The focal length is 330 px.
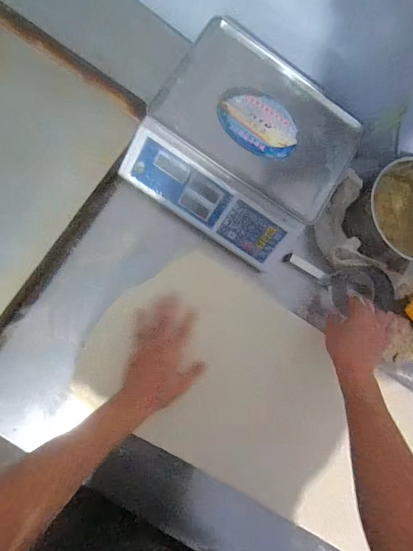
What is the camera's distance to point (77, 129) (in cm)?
64.5

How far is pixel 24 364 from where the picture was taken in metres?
0.570

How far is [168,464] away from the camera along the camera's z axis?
2.009 feet

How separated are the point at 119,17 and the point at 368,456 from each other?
2.765 feet

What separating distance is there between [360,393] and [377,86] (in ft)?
1.661

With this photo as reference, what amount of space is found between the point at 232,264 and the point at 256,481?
1.403 ft

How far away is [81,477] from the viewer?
42.5cm

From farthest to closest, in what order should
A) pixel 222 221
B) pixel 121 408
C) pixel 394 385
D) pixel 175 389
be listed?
pixel 394 385
pixel 222 221
pixel 175 389
pixel 121 408

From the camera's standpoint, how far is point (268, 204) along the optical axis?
57.8 centimetres

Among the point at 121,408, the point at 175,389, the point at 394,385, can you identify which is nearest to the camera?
the point at 121,408

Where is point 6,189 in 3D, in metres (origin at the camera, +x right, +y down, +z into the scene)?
(-0.379, -0.164, 0.627)

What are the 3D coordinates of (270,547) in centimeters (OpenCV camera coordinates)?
(12.2, 51.5, 62.6)

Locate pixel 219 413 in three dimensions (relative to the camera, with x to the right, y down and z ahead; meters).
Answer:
(0.026, 0.283, 0.681)

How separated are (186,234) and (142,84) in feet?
1.000

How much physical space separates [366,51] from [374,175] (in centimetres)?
20.5

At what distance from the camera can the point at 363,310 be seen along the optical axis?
56.7 cm

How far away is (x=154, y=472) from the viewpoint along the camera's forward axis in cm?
59.8

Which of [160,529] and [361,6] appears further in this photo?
[160,529]

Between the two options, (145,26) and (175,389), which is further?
(145,26)

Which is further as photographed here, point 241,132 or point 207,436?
point 207,436

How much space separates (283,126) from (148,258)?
13.80 inches

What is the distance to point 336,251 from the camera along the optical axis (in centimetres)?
65.0

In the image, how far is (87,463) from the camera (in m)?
0.436
